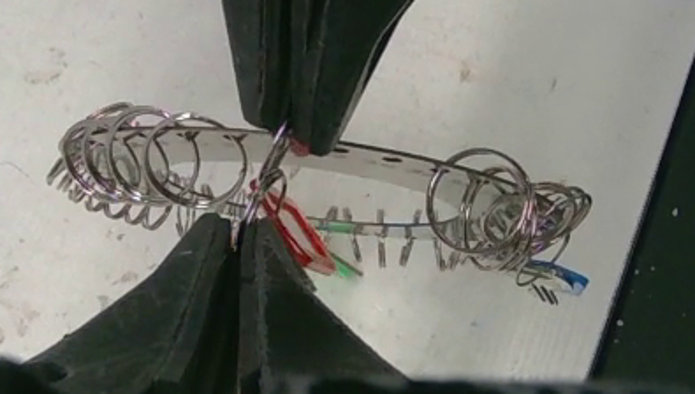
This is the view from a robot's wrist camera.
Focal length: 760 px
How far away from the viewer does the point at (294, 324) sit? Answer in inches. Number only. 4
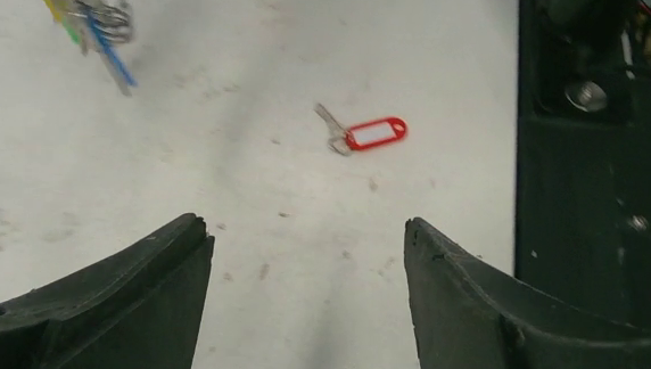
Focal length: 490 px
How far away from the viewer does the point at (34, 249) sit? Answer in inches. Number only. 13
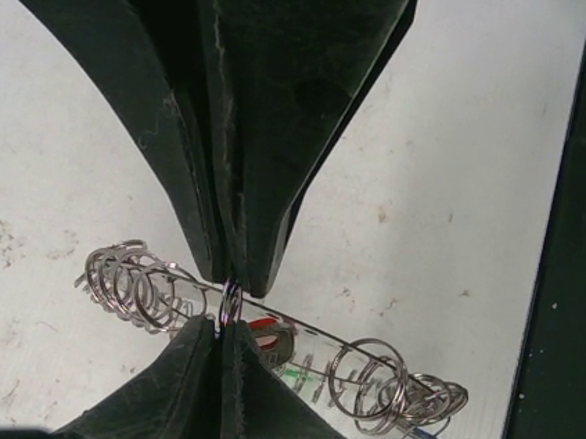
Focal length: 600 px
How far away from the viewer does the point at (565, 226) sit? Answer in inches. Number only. 15
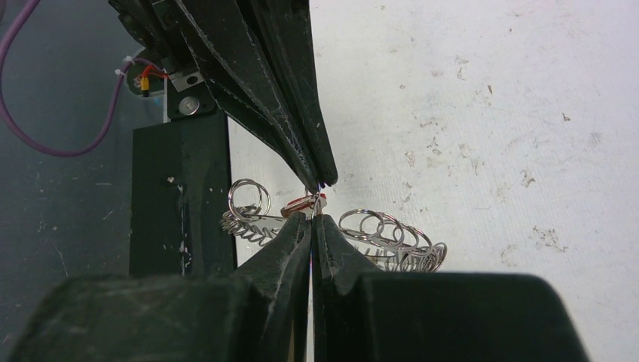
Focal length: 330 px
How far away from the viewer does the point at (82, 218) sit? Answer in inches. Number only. 17
